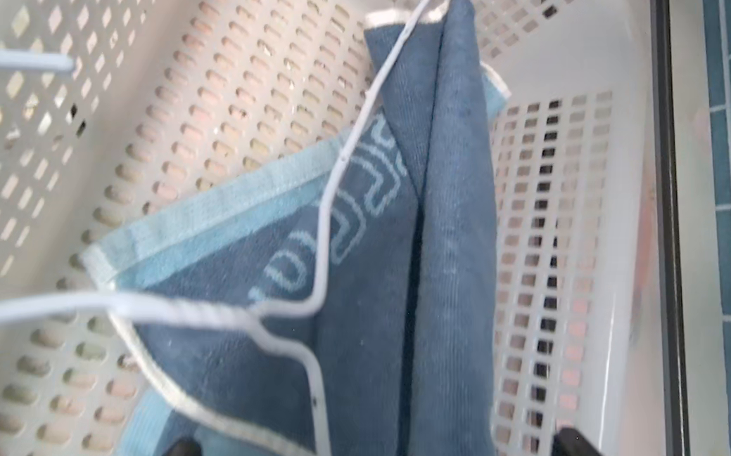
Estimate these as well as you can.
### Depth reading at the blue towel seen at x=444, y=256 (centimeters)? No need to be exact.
22

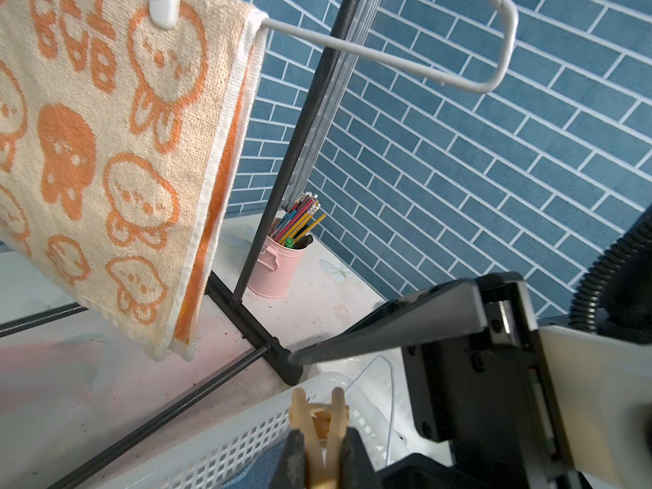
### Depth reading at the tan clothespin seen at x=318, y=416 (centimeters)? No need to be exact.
10

